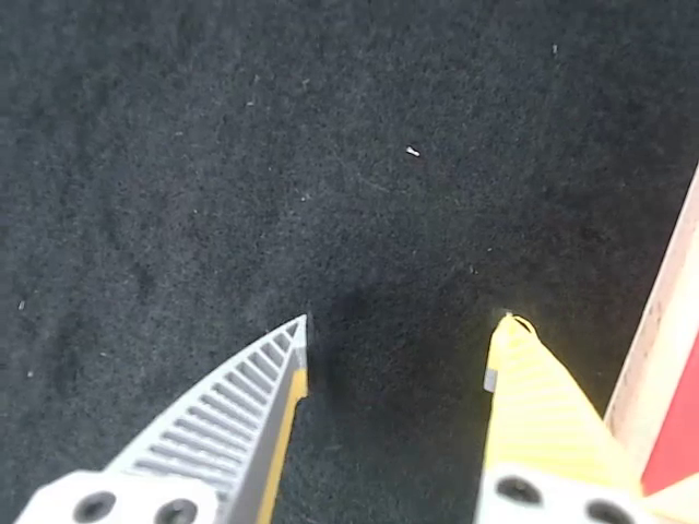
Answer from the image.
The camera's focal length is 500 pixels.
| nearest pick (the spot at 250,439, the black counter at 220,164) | The spot at 250,439 |
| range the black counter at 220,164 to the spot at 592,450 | 0.105 m |
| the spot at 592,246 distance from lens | 0.133 m |
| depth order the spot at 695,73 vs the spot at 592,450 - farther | The spot at 695,73 |
